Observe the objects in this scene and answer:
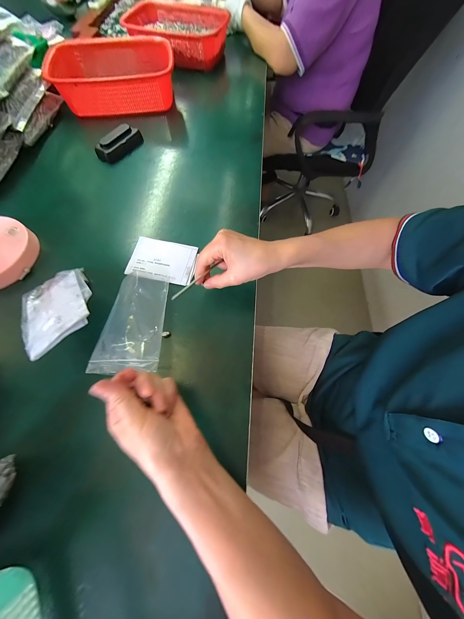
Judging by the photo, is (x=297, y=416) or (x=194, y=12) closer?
(x=297, y=416)

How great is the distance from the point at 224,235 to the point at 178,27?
33.65 inches

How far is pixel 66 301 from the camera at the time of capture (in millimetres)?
252

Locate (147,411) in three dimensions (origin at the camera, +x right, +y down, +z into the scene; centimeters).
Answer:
(-7.7, 9.3, 18.7)

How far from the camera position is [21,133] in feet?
1.369

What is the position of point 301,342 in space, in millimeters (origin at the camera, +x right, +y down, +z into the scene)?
(156, 73, 459)

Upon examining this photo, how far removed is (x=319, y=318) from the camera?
1150 mm

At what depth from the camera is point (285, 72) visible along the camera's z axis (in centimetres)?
65.5

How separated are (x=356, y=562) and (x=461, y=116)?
151.9 centimetres

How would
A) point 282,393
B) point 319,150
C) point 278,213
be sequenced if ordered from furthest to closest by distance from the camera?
1. point 278,213
2. point 319,150
3. point 282,393

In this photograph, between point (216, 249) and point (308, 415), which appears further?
point (308, 415)

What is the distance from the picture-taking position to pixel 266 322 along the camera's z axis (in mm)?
1207

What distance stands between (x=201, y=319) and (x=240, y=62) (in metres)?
0.934

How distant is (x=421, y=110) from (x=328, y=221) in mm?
733

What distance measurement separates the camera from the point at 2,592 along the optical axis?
0.168 meters

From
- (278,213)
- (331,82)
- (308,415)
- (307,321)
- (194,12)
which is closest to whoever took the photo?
(308,415)

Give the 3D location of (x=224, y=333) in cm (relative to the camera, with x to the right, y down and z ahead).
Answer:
(-1.2, 4.2, 35.4)

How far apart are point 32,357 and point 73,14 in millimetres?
1185

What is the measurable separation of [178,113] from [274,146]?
48.9 cm

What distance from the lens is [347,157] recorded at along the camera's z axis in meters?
0.905

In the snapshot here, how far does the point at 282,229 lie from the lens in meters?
1.433

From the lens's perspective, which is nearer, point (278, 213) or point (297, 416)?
point (297, 416)

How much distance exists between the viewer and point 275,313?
3.919 ft
